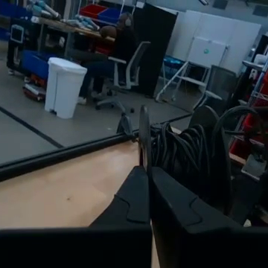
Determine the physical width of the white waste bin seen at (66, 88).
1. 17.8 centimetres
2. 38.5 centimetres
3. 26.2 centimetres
2
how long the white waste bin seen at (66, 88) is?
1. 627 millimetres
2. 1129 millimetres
1
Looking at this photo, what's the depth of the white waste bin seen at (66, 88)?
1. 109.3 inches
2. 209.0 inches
1
